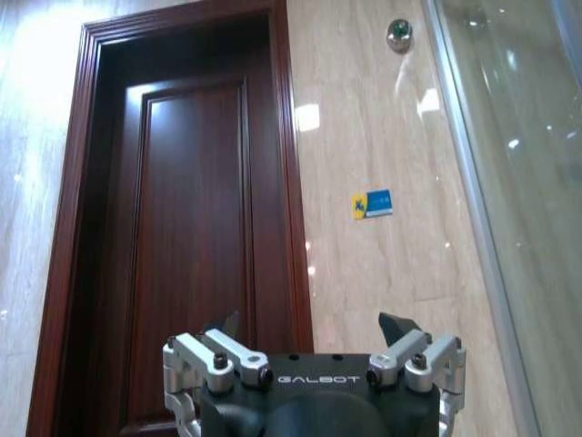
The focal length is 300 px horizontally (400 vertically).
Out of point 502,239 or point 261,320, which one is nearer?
point 502,239

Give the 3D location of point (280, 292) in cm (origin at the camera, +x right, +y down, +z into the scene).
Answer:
(-4.2, 17.0, 95.8)

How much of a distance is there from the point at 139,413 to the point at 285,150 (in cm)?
77.5

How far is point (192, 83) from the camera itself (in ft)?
3.861

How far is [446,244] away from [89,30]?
4.586ft

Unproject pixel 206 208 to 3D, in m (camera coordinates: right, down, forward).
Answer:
(-0.311, -0.037, 1.063)

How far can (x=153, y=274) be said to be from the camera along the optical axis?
102.4cm

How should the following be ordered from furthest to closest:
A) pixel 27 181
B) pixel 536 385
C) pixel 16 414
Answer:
1. pixel 27 181
2. pixel 16 414
3. pixel 536 385

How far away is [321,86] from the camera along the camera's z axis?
1.019 meters

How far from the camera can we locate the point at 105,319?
100.2cm

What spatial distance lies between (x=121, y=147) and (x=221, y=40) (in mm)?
503

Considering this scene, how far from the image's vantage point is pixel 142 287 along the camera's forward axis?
101.7 cm

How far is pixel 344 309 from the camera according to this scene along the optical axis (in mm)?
834

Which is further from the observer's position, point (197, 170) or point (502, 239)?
point (197, 170)

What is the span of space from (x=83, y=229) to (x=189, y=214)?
34.3 cm

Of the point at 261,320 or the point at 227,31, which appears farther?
the point at 227,31

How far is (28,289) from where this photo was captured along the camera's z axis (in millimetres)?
952

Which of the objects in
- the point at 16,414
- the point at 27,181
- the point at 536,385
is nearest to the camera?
the point at 536,385

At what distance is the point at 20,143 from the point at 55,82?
213 millimetres

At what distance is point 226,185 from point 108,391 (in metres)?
0.633

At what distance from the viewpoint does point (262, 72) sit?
116.5cm

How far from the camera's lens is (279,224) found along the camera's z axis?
1.012 m

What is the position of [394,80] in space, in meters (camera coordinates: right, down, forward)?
(0.337, -0.356, 0.988)
